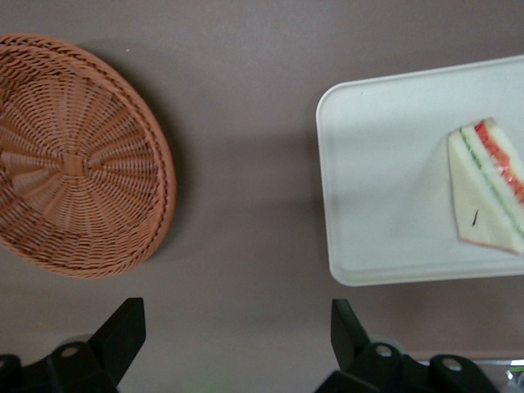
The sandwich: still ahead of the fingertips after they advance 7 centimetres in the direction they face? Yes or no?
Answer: yes
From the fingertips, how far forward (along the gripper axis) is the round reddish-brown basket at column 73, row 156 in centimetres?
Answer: approximately 25.6 centimetres
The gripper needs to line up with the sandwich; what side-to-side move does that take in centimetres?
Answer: 24.1 centimetres right
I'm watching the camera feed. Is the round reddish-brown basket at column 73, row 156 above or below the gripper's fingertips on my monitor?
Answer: above
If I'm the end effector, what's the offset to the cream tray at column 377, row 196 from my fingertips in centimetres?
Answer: 15.5 centimetres right, 1.8 centimetres up and 23.9 centimetres forward
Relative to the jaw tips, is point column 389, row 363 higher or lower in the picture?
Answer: lower
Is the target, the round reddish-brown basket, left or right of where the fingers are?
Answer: left
